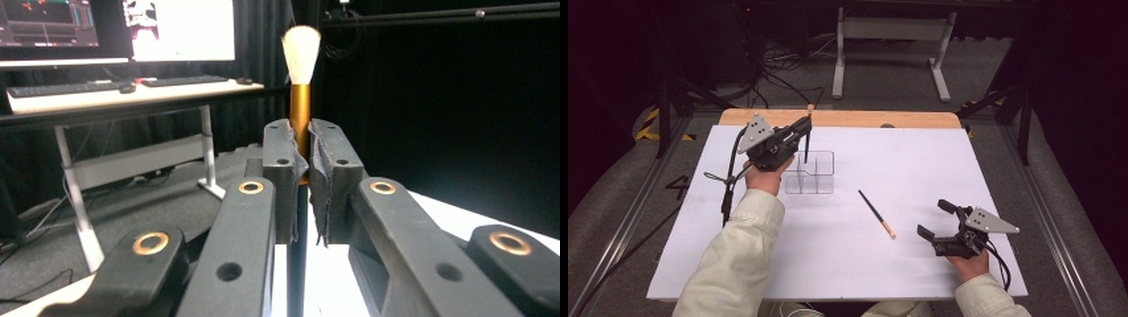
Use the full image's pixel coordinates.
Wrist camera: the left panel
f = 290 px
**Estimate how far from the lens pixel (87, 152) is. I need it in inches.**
66.7in

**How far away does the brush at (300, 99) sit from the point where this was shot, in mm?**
113mm

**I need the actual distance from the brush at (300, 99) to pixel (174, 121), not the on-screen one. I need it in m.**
2.102m

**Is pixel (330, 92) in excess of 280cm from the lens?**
nope

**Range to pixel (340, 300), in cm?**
32.7cm

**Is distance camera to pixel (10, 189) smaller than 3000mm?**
yep

